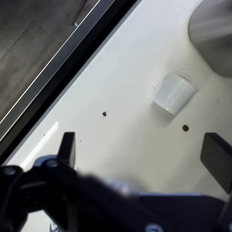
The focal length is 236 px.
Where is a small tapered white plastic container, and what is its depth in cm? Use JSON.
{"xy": [174, 93], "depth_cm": 30.4}
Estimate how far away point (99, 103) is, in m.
0.332
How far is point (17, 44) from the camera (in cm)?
112.0
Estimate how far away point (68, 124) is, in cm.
33.2
